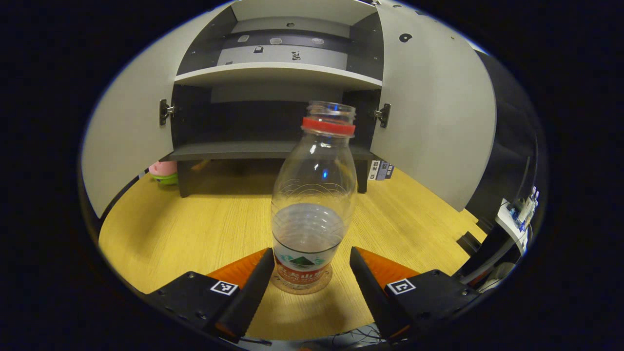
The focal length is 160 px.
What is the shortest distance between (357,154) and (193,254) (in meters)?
0.359

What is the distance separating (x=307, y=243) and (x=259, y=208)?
0.718 feet

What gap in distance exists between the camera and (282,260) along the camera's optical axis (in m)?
0.109

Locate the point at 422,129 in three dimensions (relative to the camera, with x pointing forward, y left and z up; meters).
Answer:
(0.190, -0.177, 0.087)

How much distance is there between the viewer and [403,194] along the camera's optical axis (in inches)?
15.47

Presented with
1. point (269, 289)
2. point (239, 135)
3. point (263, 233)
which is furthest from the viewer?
point (239, 135)

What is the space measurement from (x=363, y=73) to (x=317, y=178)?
0.477 meters

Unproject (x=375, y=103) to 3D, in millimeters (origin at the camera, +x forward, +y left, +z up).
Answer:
(306, -150, 201)

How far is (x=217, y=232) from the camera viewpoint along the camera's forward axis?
0.213m

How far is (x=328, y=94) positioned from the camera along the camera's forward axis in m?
0.455

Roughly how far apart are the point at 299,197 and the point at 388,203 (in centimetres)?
33.5

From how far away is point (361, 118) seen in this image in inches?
14.57

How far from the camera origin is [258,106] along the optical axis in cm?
42.9

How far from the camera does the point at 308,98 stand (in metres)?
0.450

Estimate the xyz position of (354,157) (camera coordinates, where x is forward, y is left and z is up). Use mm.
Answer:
(302, -87, 47)

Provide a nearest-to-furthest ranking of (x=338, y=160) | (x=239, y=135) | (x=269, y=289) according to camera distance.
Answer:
1. (x=338, y=160)
2. (x=269, y=289)
3. (x=239, y=135)

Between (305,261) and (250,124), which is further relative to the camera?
(250,124)

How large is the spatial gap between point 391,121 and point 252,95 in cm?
41.3

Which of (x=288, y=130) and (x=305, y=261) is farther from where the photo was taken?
(x=288, y=130)

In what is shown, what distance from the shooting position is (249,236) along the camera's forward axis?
0.221 metres

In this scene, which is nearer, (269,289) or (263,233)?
(269,289)

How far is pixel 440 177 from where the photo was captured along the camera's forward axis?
0.537 ft

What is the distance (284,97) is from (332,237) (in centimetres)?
49.1
